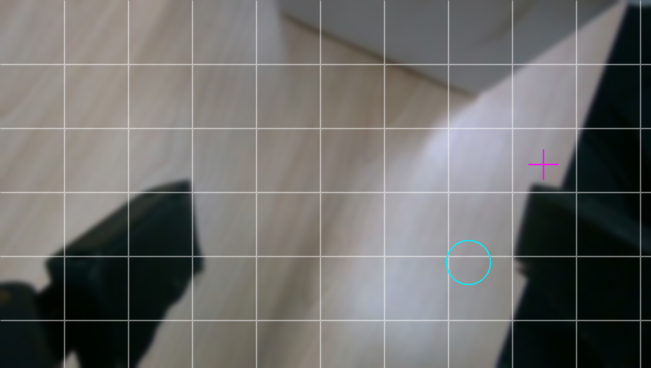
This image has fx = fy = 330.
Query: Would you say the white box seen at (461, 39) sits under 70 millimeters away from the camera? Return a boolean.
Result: false
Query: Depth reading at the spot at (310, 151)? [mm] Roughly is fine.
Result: 219 millimeters
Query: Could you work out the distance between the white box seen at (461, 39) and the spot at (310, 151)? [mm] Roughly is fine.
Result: 108 millimeters
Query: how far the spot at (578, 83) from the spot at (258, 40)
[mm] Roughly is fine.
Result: 227 millimeters
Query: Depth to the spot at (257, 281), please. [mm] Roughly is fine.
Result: 208 millimeters
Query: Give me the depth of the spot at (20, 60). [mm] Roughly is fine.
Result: 218 millimeters
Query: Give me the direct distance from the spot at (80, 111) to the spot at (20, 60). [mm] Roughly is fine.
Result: 52 millimeters
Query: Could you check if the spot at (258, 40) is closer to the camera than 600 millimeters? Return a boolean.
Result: true
